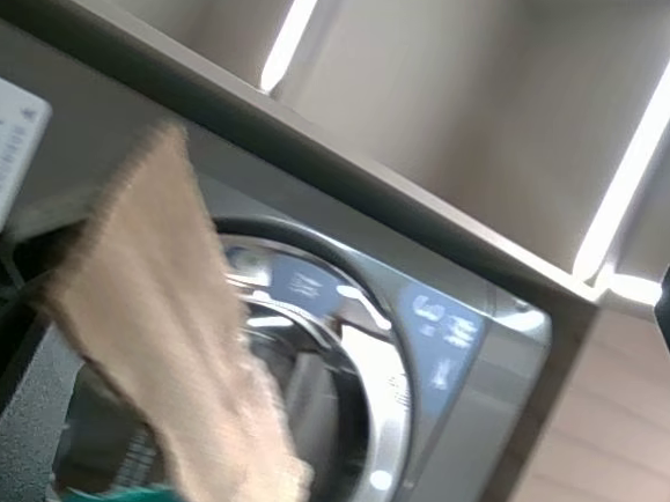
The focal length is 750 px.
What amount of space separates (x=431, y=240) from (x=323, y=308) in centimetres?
18.2

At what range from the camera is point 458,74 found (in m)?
1.374

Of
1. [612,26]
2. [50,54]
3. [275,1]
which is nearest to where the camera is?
[50,54]

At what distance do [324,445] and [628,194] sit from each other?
57.4cm

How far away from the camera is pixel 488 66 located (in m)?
1.401

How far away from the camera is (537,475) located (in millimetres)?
1111

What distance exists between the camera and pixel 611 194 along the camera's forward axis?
115.0cm

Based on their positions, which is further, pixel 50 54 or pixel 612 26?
pixel 612 26

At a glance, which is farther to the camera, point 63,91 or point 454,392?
point 454,392

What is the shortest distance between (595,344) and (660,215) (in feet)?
0.663

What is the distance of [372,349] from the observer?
94.6 centimetres

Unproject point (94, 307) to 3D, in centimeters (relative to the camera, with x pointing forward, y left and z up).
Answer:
(6.6, 2.1, -0.5)

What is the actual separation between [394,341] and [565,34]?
69.1 cm

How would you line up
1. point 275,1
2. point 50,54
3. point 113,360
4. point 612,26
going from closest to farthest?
point 113,360 < point 50,54 < point 275,1 < point 612,26

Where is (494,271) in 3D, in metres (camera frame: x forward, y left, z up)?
(1.062, -0.218, -0.029)

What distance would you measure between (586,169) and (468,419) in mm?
439

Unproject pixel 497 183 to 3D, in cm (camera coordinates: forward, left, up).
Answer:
(134.4, -27.7, 11.5)

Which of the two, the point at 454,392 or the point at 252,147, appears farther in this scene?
the point at 454,392

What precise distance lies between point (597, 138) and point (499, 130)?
21.4 cm

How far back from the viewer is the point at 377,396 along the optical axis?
38.08 inches

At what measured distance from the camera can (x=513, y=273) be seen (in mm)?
1070

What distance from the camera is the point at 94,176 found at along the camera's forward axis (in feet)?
2.348

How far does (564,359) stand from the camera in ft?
3.651
